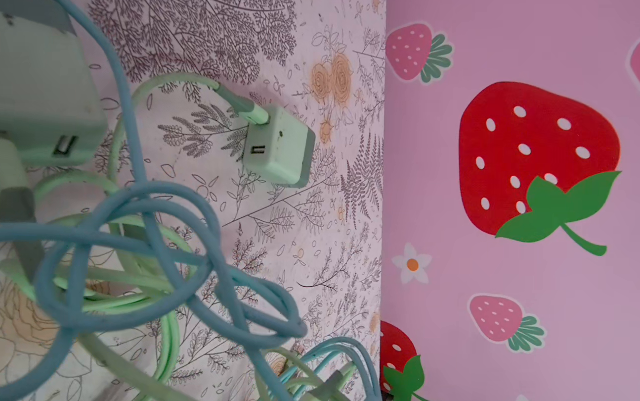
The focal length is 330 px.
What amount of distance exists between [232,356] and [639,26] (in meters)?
0.484

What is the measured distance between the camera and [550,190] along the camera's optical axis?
16.14 inches

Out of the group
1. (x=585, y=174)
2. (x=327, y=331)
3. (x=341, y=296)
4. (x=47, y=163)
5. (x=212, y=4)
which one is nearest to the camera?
(x=47, y=163)

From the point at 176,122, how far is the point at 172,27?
0.043 metres

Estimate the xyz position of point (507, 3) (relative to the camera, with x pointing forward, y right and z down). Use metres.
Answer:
(0.416, 0.218, -0.211)

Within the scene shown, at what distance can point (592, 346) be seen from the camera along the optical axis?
0.404m

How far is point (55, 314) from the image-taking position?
6.5cm

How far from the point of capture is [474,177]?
45.3 cm

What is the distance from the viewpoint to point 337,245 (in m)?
0.350

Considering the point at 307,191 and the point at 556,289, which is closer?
the point at 307,191

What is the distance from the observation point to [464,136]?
1.488ft

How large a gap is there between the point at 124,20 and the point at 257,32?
0.301 ft

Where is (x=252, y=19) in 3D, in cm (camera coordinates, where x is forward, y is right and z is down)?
(22.6, -4.4, -10.8)

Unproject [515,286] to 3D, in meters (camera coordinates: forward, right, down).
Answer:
(0.442, 0.264, 0.110)

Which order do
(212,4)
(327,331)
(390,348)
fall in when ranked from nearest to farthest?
(212,4) < (327,331) < (390,348)

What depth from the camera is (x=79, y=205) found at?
140mm

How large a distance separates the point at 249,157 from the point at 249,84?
45 mm

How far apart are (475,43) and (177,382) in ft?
1.530

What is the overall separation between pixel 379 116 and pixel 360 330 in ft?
0.839

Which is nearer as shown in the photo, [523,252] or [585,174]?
[585,174]

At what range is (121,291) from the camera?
0.154m

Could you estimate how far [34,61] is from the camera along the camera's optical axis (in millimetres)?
103

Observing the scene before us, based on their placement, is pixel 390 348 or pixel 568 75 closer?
pixel 568 75
